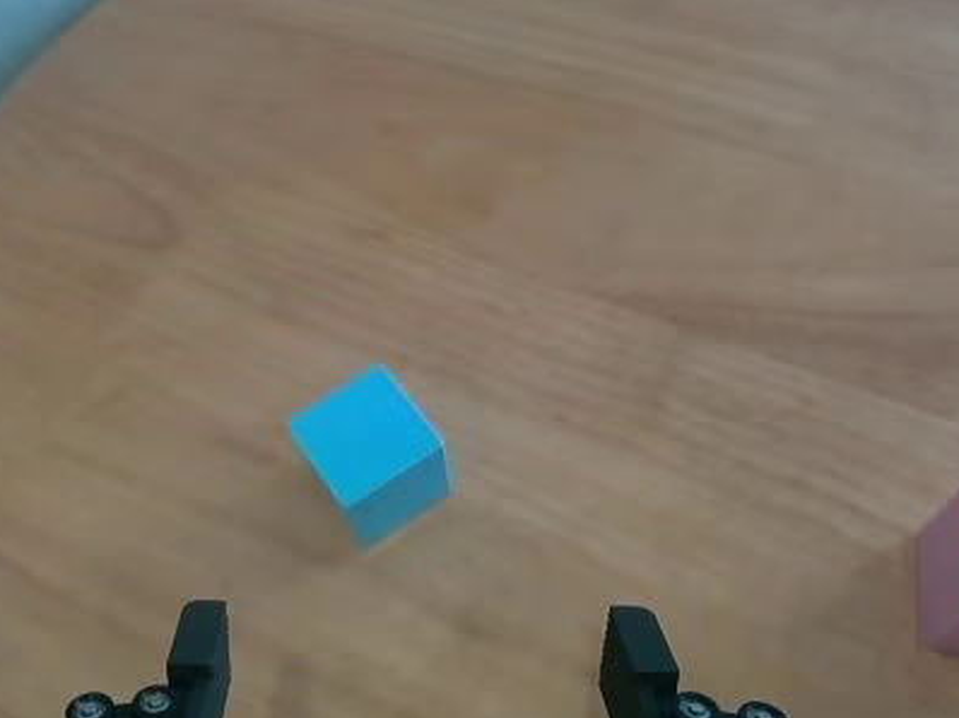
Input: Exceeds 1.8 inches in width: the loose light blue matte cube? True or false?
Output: False
